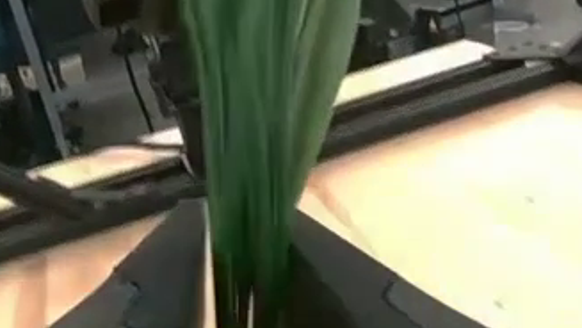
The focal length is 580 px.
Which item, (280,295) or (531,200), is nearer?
(280,295)

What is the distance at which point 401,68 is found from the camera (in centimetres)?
72.3

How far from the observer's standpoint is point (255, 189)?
3.41 inches

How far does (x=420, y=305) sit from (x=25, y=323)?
40.0 cm

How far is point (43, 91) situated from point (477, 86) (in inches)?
86.38

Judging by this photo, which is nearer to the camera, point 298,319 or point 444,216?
point 298,319

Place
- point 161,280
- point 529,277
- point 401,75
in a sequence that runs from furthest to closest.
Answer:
1. point 401,75
2. point 529,277
3. point 161,280

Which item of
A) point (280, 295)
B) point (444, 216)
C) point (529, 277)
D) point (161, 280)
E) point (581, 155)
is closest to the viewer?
point (161, 280)

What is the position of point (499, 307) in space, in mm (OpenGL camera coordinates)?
(118, -82, -370)

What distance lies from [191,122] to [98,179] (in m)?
0.12

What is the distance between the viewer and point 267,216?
8.8 cm

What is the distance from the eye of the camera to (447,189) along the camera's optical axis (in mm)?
487

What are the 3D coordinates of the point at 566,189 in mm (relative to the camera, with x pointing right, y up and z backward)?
(196, -17, -466)

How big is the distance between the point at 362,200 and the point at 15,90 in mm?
2339

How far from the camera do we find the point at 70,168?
23.96 inches

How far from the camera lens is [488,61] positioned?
2.164ft

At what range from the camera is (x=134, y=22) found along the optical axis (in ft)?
0.91

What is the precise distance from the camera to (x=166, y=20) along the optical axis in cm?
27.5

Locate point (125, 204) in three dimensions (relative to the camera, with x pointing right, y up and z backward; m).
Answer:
(-0.147, -0.036, -0.499)

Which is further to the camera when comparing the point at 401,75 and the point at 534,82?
the point at 401,75

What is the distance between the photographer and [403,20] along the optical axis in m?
0.30

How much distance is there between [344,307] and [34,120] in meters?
2.69
